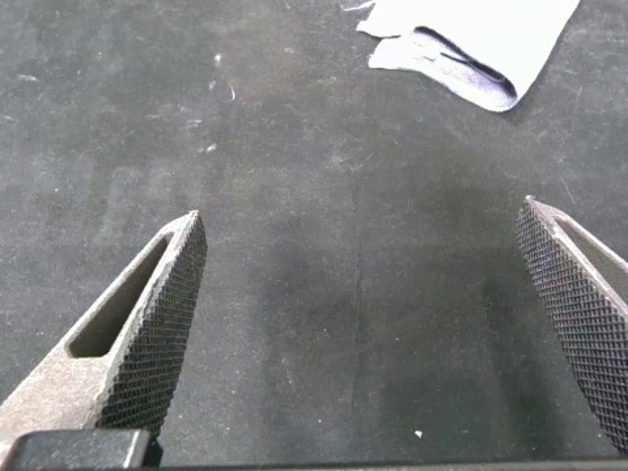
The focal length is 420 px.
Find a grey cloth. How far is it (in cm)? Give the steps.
Pixel: (479, 46)
Edge pixels: (370, 56), (548, 56)
Size in the image = 548 - 370 = 178 px
True size: about 10.1 cm
Depth = focal length * true size / size in the image = 420 * 10.1 / 178 = 23.8 cm
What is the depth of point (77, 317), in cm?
18.6
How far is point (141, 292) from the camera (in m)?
0.090
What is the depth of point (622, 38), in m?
0.260
